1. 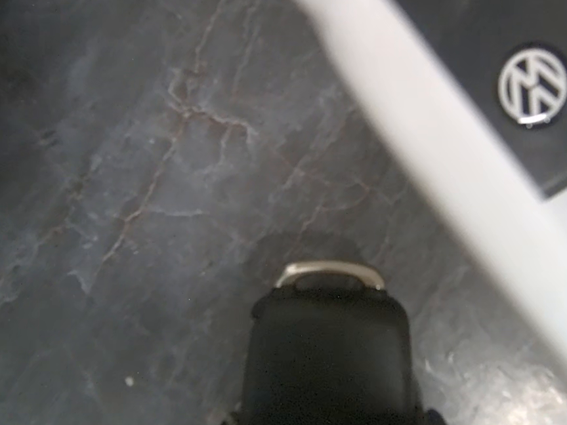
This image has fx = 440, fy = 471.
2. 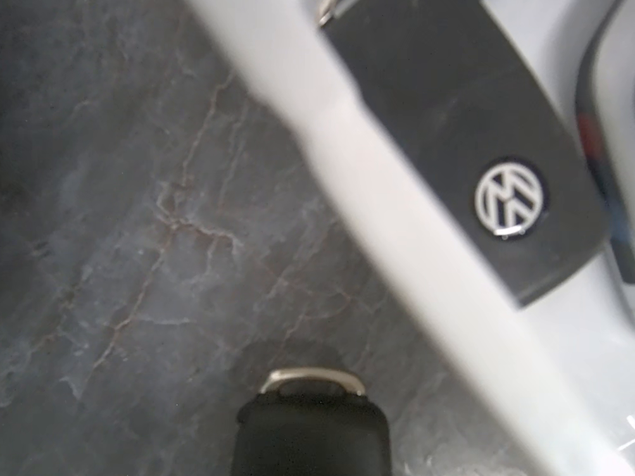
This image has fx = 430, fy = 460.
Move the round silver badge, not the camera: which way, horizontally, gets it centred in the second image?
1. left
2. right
1. left
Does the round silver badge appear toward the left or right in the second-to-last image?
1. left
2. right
2. right
